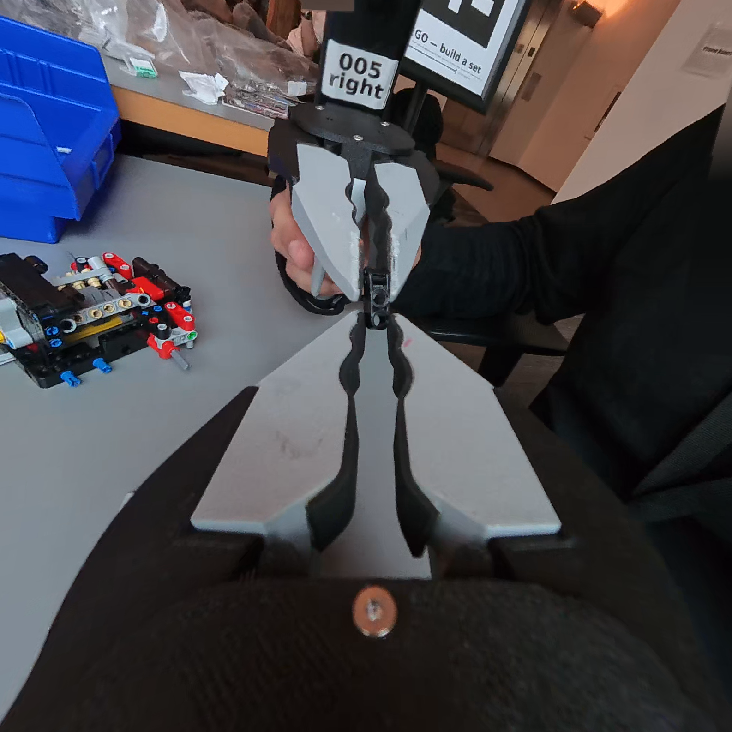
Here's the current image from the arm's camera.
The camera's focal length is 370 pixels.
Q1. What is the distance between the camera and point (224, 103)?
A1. 19.0 in or so.

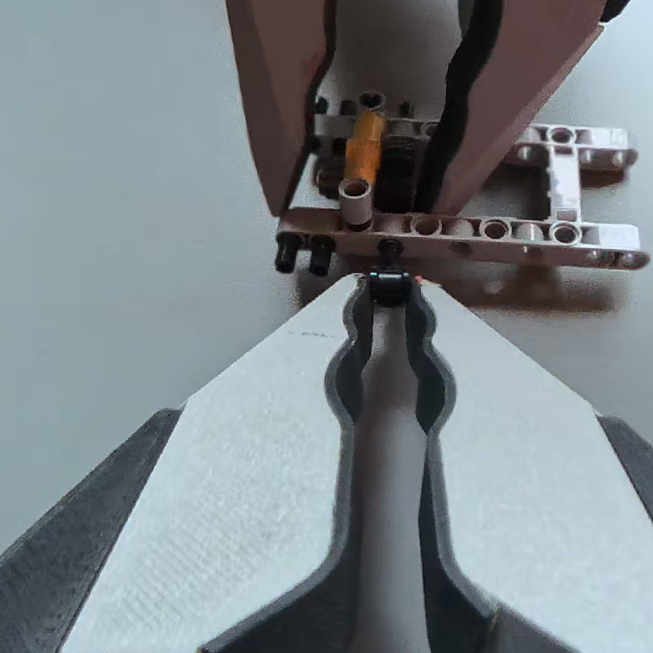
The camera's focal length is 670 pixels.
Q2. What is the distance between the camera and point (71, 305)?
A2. 7.4 in or so.

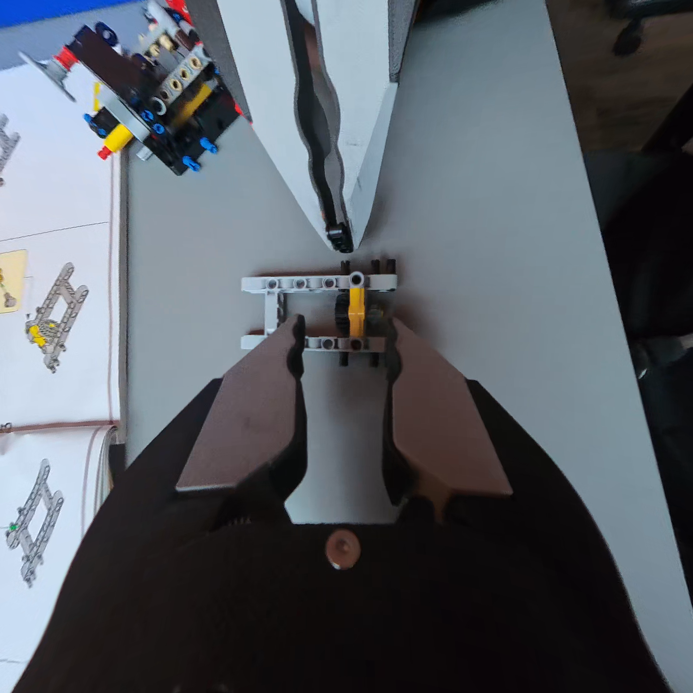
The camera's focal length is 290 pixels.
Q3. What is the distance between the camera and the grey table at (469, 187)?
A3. 6.7 in or so.

